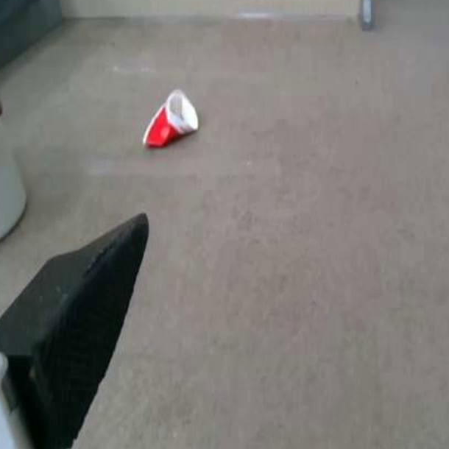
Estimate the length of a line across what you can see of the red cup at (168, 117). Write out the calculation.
Actual size ≈ 12.9 cm
Edge pixels: (146, 129), (193, 106)
Apparent size = √((193 − 146)² + (129 − 106)²) = 52 px
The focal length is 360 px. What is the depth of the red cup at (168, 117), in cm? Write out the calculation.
Distance = focal length × actual size / apparent size = 360 × 12.9 / 52 = 89.3 cm
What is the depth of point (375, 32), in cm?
136.2
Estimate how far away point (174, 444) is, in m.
0.425
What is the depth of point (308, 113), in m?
0.961
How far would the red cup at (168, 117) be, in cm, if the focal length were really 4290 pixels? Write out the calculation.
Distance = focal length × actual size / apparent size = 4290 × 12.9 / 52 = 1064.2 cm
